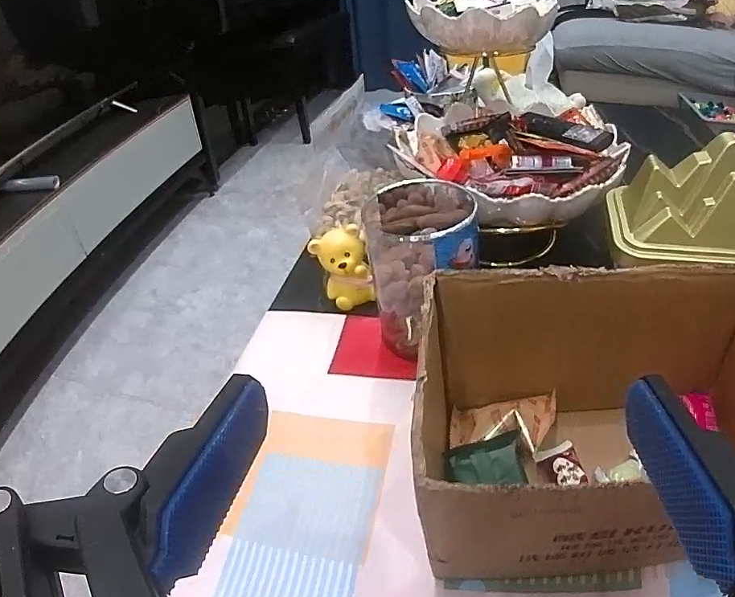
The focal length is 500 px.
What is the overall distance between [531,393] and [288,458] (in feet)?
0.670

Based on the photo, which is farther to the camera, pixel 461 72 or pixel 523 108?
pixel 461 72

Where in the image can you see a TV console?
(10, 262)

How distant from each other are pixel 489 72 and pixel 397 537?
2.660 feet

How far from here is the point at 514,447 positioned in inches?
12.24

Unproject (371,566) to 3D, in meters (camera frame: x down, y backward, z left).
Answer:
(0.190, -0.314, 0.004)

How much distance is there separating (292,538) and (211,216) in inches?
58.20

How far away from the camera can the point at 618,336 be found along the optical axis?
0.312m

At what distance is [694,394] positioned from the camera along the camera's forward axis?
1.050 ft

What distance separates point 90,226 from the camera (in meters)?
1.206

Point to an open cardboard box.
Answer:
[620, 535]

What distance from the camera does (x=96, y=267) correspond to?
1.246m

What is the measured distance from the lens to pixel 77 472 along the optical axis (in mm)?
884

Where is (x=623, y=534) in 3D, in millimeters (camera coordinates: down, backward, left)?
(131, -217, -129)

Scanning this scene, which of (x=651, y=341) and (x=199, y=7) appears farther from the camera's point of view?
(x=199, y=7)

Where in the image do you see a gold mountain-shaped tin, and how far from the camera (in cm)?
(704, 214), 34.7 cm

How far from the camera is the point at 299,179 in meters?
1.798

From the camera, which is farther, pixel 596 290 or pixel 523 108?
pixel 523 108

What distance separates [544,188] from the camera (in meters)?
0.488

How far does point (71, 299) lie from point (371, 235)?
1116mm
